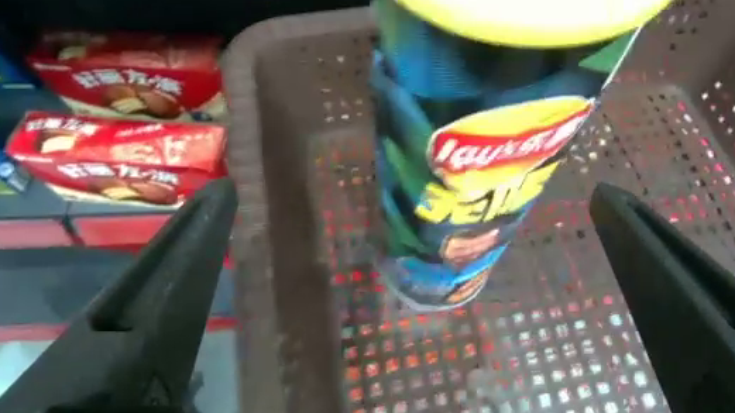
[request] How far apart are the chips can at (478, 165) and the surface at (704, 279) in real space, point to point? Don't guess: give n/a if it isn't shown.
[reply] 0.063m
